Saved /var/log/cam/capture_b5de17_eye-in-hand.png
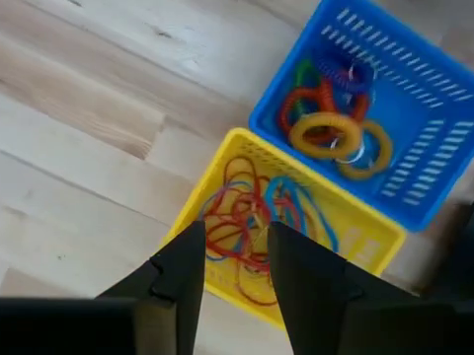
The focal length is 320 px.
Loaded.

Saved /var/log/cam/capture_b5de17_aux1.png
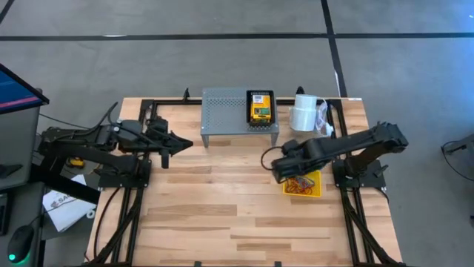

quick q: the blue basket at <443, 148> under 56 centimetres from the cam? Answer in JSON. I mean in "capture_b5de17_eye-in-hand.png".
{"estimate": true}
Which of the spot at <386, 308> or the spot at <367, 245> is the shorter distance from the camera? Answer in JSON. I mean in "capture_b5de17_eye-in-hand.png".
{"estimate": "spot at <386, 308>"}
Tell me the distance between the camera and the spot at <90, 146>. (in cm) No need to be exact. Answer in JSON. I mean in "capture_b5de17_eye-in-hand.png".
{"estimate_cm": 27}
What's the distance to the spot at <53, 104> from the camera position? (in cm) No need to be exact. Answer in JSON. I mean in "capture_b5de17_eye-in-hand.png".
{"estimate_cm": 26}
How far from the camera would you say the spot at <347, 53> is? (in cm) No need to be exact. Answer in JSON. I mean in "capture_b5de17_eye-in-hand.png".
{"estimate_cm": 27}
